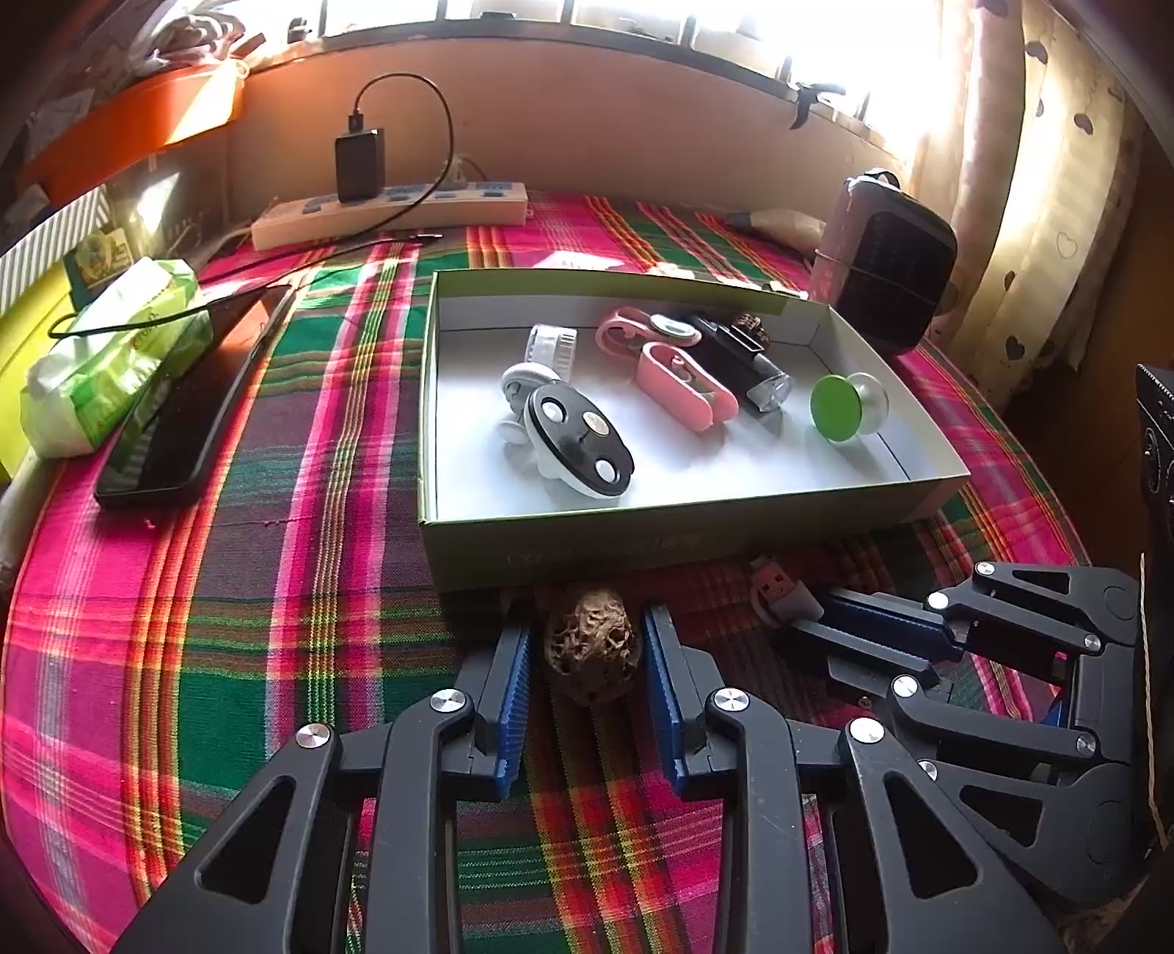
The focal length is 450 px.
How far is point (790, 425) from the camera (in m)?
0.209
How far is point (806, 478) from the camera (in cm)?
18.7
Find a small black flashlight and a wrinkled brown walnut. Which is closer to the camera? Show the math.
Small black flashlight: at (742, 362), depth ≈ 20.2 cm
Wrinkled brown walnut: at (593, 648), depth ≈ 10.0 cm
Compare the depths: 10.0 < 20.2
Closer to the camera: wrinkled brown walnut
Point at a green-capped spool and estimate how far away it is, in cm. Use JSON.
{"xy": [843, 407], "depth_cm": 19.4}
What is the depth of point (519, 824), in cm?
9.4
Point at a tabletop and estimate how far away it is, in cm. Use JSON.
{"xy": [219, 622], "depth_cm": 10.7}
